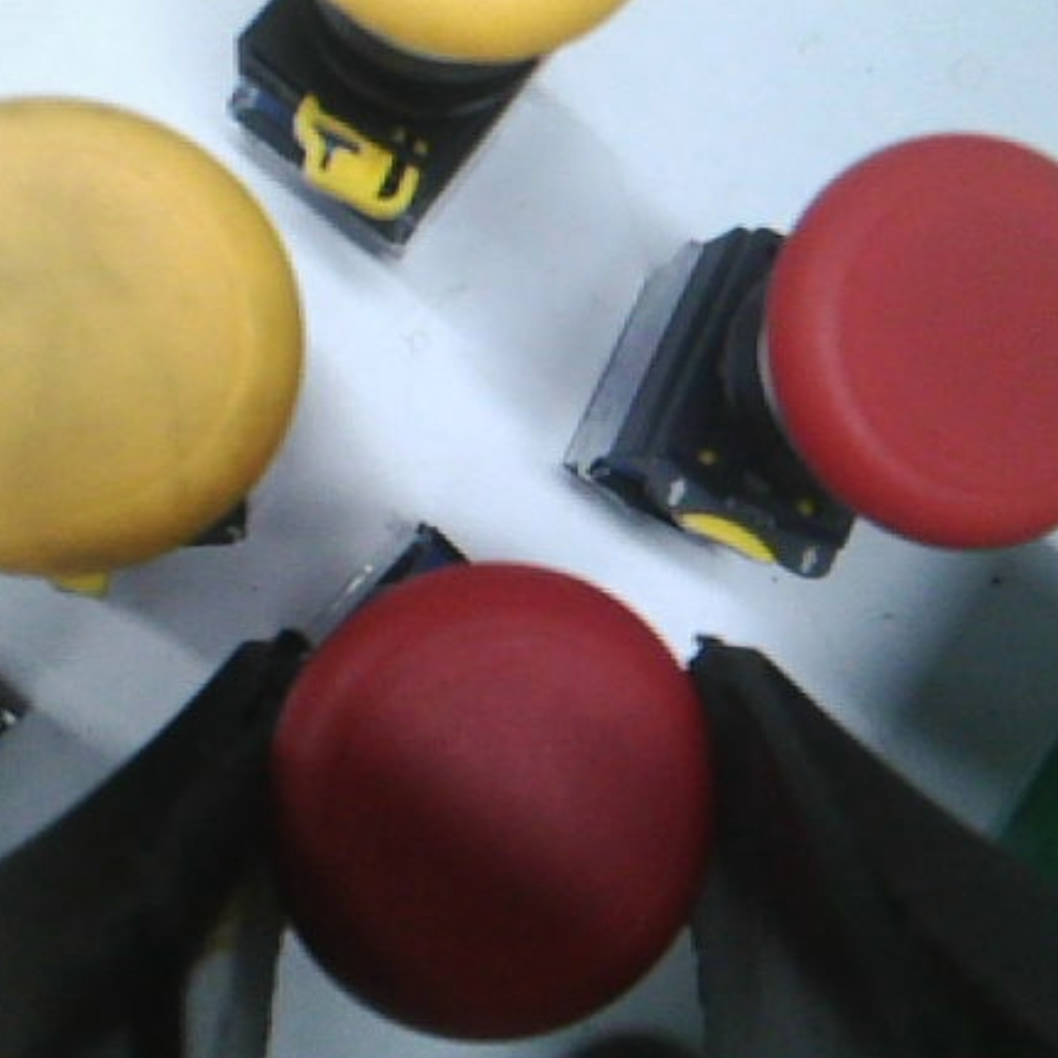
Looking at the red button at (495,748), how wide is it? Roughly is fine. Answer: 0.04 meters
